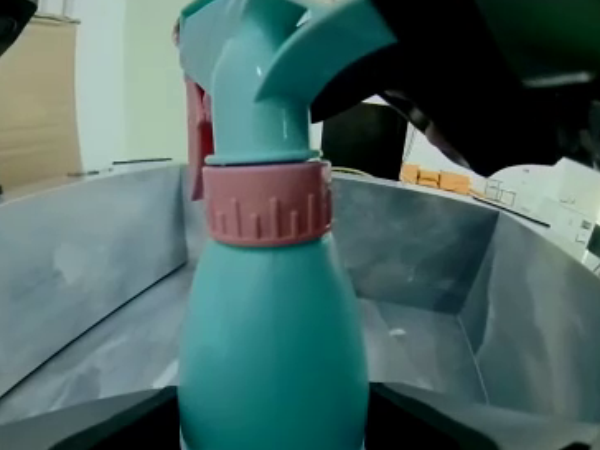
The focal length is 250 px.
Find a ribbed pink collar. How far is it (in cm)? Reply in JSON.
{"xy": [266, 205], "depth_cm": 4.8}
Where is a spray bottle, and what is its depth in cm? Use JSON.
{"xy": [274, 388], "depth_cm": 5.2}
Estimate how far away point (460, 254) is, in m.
0.217
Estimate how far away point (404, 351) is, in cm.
20.1
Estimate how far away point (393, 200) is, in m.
0.220
